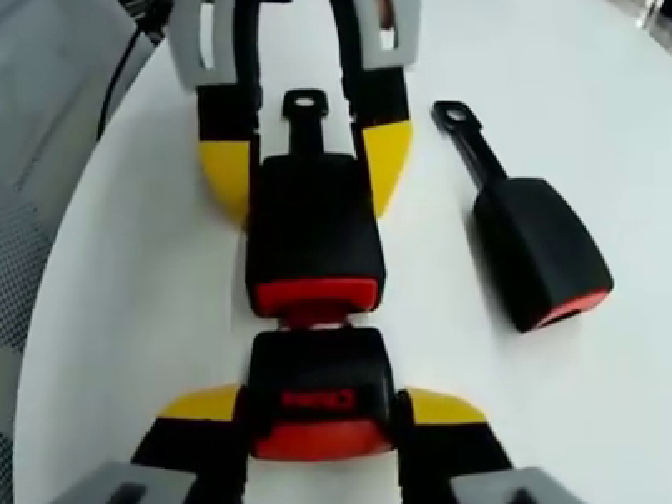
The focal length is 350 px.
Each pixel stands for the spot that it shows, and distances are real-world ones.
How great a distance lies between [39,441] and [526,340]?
0.227 metres

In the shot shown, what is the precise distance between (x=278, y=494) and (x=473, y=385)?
0.087 meters

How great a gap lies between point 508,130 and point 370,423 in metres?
0.206

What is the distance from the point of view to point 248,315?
0.459ft

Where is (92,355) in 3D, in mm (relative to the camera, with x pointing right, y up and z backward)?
(-106, -47, -123)

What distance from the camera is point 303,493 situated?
0.350 ft

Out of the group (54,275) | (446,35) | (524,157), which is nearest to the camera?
(54,275)

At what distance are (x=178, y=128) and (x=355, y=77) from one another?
0.129m

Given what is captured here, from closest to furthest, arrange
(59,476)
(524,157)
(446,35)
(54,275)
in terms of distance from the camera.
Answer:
(59,476) < (54,275) < (524,157) < (446,35)

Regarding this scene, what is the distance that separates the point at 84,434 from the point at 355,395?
0.379 ft

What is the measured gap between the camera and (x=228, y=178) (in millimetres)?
136

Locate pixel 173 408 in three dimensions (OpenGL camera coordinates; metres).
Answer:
(-0.044, -0.044, -0.083)

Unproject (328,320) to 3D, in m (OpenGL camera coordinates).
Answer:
(-0.002, -0.024, -0.124)

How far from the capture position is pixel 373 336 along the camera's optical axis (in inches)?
4.70

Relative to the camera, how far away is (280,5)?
0.978ft

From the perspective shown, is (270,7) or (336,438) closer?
(336,438)

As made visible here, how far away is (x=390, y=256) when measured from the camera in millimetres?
158

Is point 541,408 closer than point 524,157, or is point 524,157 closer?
point 541,408

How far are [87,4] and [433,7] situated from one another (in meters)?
0.359

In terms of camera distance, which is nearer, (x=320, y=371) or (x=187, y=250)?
(x=320, y=371)

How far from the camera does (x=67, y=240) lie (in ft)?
0.491

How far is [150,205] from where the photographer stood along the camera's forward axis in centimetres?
16.4

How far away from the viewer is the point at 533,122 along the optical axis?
222 mm
